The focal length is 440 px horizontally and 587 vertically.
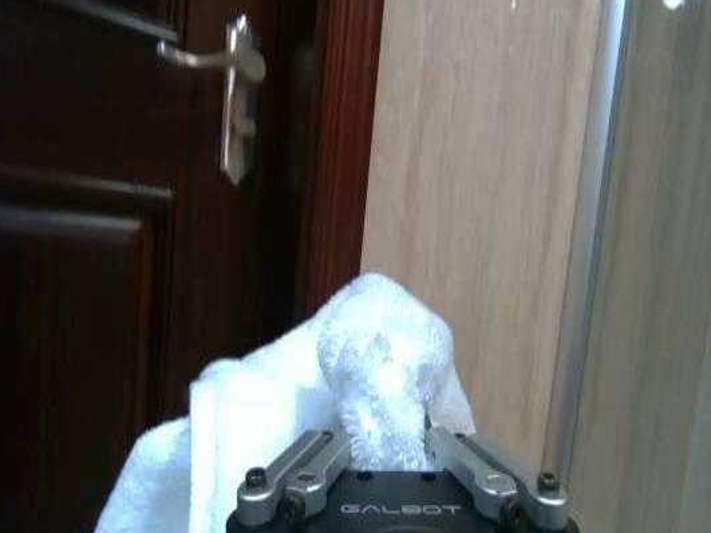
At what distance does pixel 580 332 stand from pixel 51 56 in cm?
83.0

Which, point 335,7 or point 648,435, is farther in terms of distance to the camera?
point 648,435

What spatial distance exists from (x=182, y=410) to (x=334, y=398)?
0.410m

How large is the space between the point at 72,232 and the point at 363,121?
0.324 m

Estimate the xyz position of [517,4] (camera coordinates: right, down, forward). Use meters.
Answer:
(0.240, -0.291, 0.641)

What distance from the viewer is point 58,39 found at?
0.439 m

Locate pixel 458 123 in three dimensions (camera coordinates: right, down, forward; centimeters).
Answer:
(14.3, -14.8, 60.1)

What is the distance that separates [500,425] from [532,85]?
418 mm

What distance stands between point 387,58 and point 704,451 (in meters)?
0.639

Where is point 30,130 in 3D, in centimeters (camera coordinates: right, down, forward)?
(-32.1, -10.1, 43.4)

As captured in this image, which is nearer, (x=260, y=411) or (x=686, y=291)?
(x=260, y=411)

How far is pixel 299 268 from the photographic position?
0.508 metres

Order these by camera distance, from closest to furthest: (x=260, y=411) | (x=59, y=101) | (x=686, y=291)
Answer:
(x=260, y=411)
(x=59, y=101)
(x=686, y=291)

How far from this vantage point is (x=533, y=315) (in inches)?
29.23

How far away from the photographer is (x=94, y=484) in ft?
1.615

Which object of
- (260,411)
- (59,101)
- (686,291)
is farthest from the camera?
(686,291)

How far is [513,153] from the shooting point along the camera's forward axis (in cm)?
67.0

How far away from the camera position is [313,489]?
126 mm

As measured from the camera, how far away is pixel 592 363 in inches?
30.43

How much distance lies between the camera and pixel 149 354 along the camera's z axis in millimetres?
509

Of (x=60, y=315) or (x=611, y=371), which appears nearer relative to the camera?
(x=60, y=315)

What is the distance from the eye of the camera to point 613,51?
0.763 meters

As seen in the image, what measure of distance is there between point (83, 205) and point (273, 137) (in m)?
0.217
